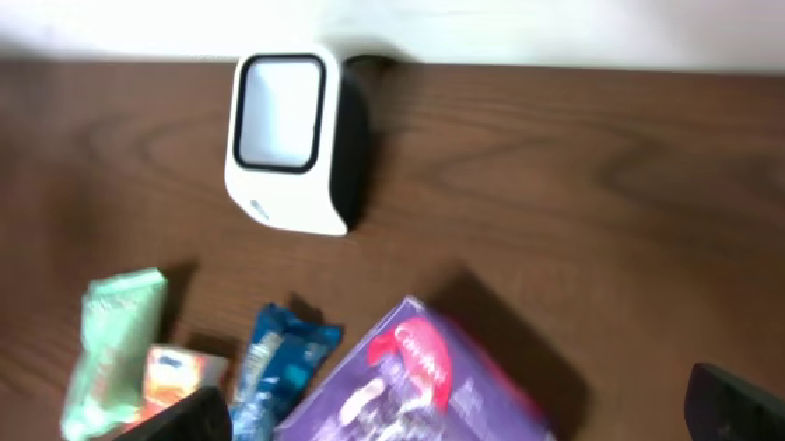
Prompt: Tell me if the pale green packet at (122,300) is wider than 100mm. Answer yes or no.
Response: no

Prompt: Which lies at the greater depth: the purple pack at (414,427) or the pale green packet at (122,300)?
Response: pale green packet

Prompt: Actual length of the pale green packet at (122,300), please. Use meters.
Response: 0.12

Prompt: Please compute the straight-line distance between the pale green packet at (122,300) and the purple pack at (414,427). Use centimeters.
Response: 27

